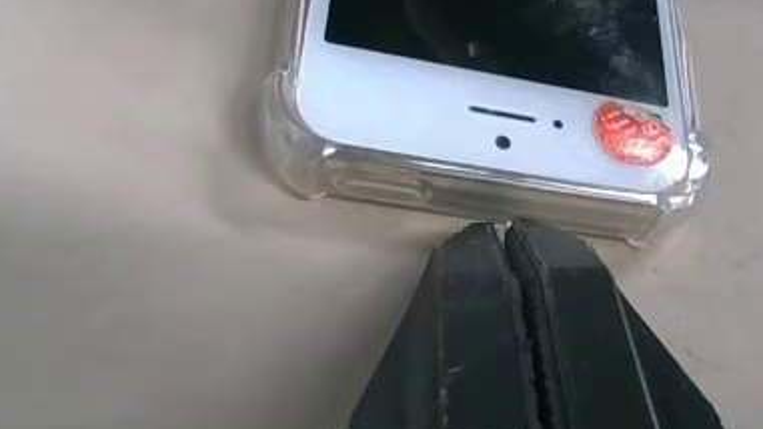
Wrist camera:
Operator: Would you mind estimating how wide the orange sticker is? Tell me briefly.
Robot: roughly 0.011m
